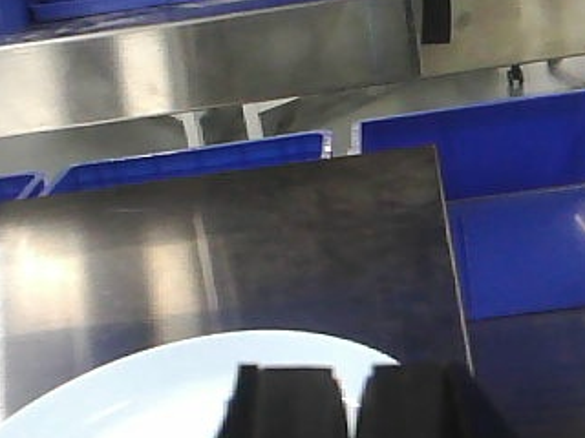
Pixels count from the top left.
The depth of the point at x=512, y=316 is 1194 millimetres.
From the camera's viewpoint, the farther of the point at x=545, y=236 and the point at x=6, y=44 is the point at x=545, y=236.
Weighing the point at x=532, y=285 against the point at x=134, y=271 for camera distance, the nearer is the point at x=134, y=271.
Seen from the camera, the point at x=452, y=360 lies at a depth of 372 millimetres.
